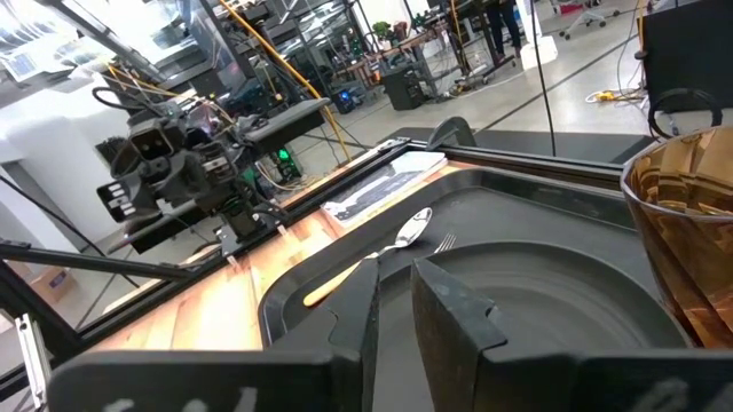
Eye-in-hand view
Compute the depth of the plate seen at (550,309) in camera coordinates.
Roughly 300 mm

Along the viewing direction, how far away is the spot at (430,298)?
Roughly 82 mm

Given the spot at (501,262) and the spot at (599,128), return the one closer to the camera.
The spot at (501,262)

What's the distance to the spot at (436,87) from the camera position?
Roughly 4466 mm

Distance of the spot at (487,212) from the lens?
Roughly 473 mm

